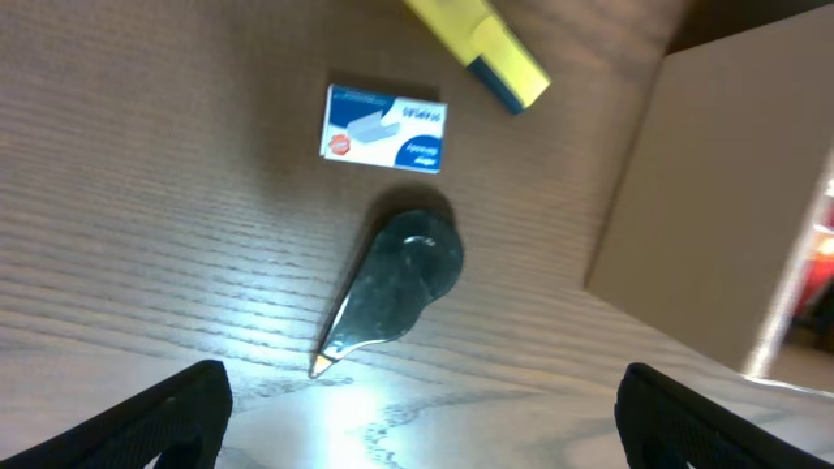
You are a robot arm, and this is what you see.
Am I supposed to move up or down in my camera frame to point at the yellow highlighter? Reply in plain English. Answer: Aiming the end effector at the yellow highlighter requires, in the camera image, a move up.
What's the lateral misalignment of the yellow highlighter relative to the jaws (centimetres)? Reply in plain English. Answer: In the left-right direction, the yellow highlighter is displaced from the claw by 2.0 centimetres to the right.
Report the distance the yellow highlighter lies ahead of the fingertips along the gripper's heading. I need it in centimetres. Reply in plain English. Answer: Ignoring sideways offset, the yellow highlighter is ahead of the fingertips along the gripper's axis by 13.7 centimetres.
